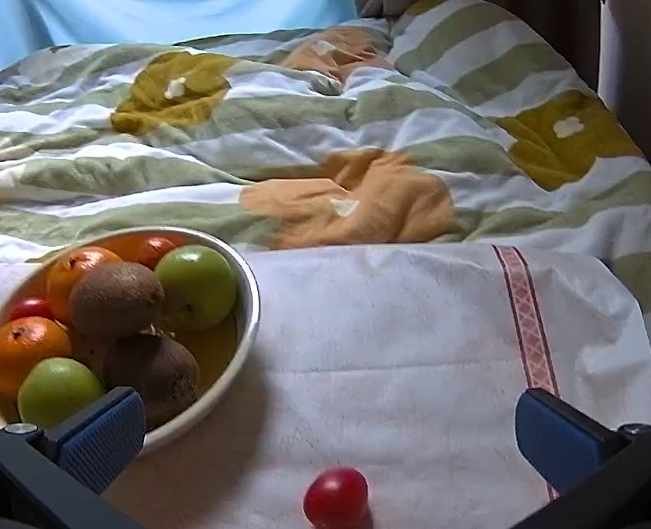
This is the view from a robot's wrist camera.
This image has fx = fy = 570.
(1) Would the point at <481, 278> be farther from the viewpoint than the point at <306, 1>? Answer yes or no.
Solution: no
(2) Estimate how far from the lens the point at <539, 327> is.
Solution: Maybe 353 mm.
(3) How far off is the point at <592, 69> from whoever took this picture?
Solution: Approximately 1312 mm.
(4) I need the actual distance from the point at <306, 1> to the point at <592, 69>, not the on-screen one.
Solution: Roughly 780 mm.
(5) Can you tell how much farther the camera is from the point at <83, 54> than from the point at <353, 198>?
Solution: The point at <83, 54> is 431 mm farther back.
(6) From this vantage point, how far off is the point at <343, 42>?
Solution: Close to 1191 mm.
